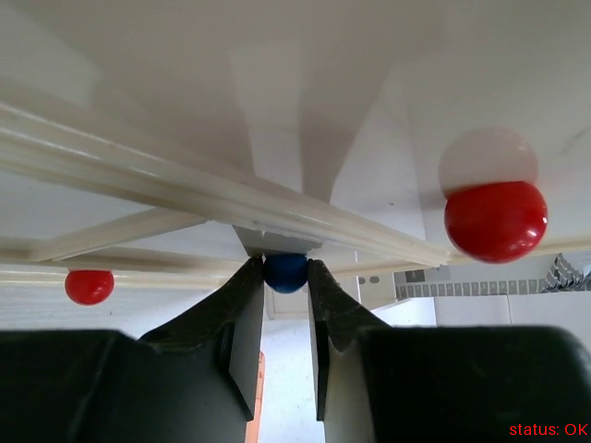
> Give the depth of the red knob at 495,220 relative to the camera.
2.8 inches
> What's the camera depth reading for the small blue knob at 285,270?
5.5 inches
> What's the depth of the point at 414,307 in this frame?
25.9 inches
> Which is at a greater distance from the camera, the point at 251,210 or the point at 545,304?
the point at 545,304
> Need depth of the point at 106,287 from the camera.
6.4 inches
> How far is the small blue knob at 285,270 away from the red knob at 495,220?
3.3 inches
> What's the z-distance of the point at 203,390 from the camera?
2.5 inches
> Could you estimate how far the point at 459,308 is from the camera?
29.7 inches
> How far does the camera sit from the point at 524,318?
26.9 inches
